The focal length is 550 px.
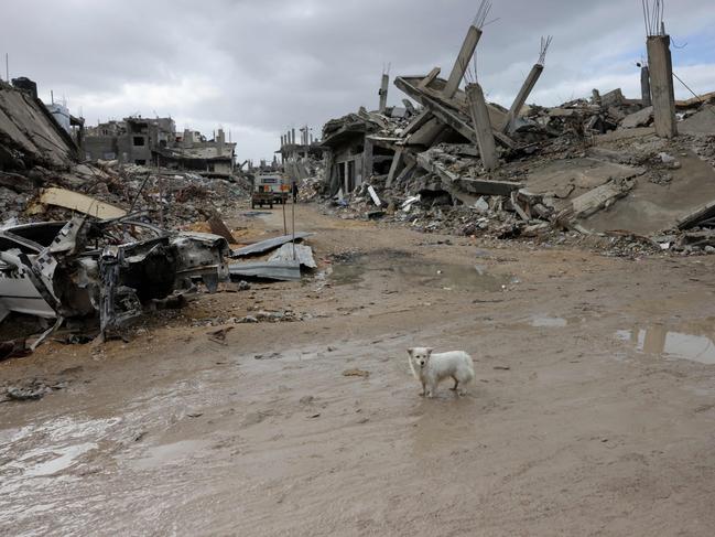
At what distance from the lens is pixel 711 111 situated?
18750 mm

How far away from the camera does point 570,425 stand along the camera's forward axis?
4008 millimetres

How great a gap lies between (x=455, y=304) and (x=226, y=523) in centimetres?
601

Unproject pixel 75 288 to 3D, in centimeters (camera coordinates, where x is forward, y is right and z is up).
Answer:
(689, -356, -25)

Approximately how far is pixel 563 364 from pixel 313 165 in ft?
174

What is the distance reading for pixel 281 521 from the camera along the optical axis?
119 inches

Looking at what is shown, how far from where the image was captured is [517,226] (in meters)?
15.7

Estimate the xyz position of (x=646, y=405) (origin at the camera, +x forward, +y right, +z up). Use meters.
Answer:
(4.31, 2.28, -1.08)

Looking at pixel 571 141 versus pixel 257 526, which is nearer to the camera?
pixel 257 526

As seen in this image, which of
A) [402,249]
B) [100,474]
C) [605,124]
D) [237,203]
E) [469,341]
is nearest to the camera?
[100,474]

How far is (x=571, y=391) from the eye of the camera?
4.69 metres

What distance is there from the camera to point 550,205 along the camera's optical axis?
15.6 m

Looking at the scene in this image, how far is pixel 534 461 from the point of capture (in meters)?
3.47

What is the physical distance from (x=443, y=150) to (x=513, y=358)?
62.0 ft

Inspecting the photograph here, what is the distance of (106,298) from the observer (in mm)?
6738

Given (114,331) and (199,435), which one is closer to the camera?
(199,435)

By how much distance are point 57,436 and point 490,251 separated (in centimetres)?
1098

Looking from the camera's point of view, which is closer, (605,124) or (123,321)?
(123,321)

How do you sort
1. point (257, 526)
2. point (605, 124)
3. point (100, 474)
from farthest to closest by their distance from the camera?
point (605, 124)
point (100, 474)
point (257, 526)

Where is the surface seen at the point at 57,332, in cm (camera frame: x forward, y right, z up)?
(716, -392, -84)

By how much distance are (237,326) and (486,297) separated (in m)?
4.10

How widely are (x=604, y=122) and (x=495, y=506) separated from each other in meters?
25.0

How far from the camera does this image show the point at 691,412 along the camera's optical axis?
412 cm
